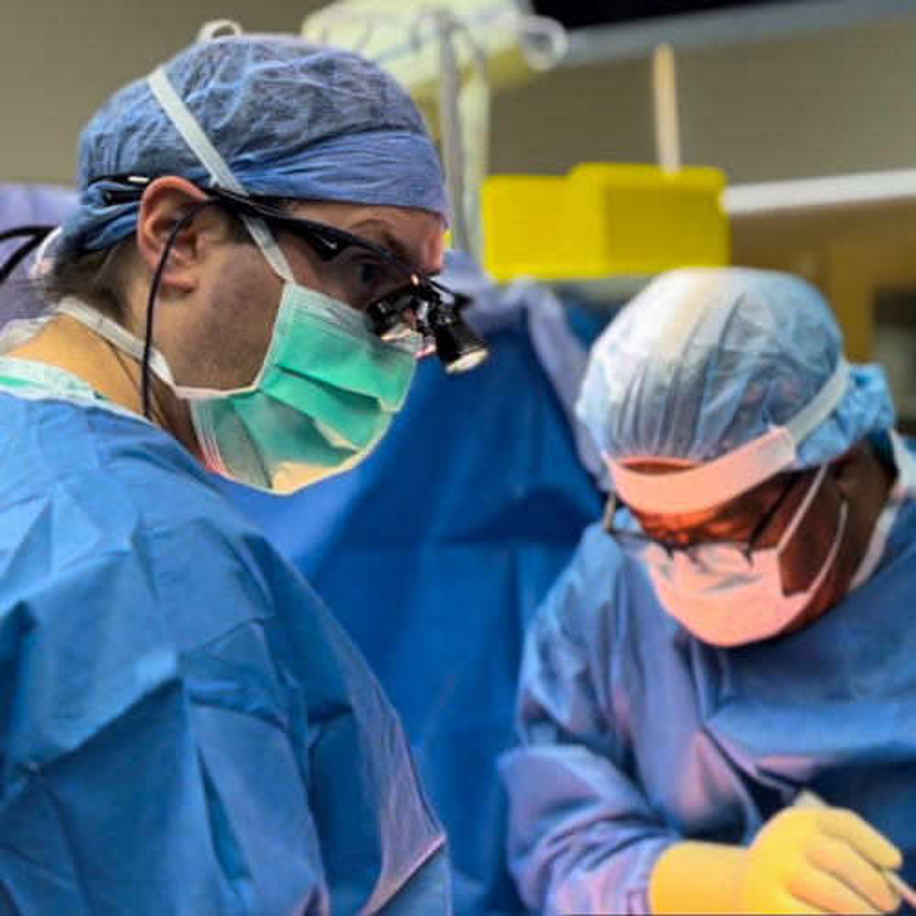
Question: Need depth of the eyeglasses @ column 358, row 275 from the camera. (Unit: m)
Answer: ~1.064 metres

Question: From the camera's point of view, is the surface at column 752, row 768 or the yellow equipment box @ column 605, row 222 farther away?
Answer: the yellow equipment box @ column 605, row 222

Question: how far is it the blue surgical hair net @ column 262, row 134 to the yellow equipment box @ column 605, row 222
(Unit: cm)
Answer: ~86.7 centimetres

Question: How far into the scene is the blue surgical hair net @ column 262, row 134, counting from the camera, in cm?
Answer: ~103.3 centimetres

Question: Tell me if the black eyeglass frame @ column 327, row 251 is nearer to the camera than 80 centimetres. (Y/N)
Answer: N

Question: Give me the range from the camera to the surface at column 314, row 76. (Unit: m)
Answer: ~1.052 metres

